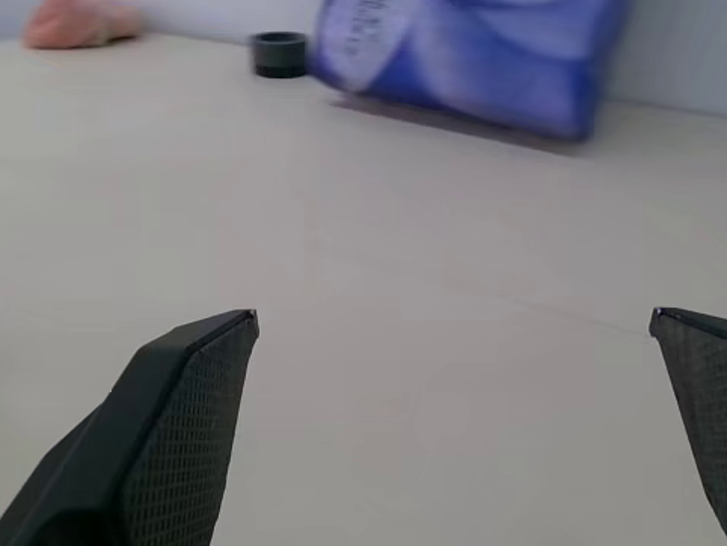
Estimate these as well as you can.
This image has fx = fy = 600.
Query: Tell me: the spot at pixel 166,513 or the spot at pixel 549,61, which is nearer the camera?
Result: spot at pixel 166,513
Query: How far away does the spot at pixel 20,504 sit from the point where this was shot, in cm? Leave out the unit.
Result: 6
Query: Would the spot at pixel 223,472 be farther from the viewpoint than the spot at pixel 466,30? (Y/N)
Result: N.
Query: what is distance of the spot at pixel 322,49 to the camera
Report lengths in cm. Leave out the unit.
Result: 51
Query: What's the depth to the spot at pixel 468,56, in cm? Leave out the unit.
Result: 46
Query: Using depth, how far is the spot at pixel 166,513 from the spot at pixel 549,61, in cm? Leave out the unit.
Result: 44
